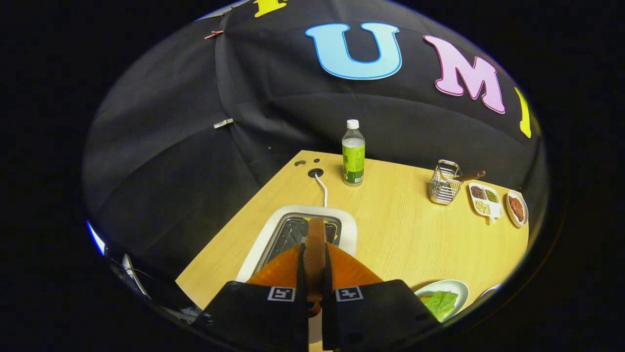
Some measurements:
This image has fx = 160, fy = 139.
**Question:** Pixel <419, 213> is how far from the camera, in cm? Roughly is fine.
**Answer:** About 34 cm.

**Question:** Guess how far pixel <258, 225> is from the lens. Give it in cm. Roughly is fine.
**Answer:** Somewhere near 39 cm.

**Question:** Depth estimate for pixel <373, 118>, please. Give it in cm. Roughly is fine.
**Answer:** It's 49 cm away.

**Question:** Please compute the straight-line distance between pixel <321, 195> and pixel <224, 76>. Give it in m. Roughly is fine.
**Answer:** ~0.74 m

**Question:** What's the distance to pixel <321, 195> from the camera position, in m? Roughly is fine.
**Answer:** The camera is 0.45 m from pixel <321, 195>.

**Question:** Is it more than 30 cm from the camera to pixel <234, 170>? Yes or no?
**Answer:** Yes

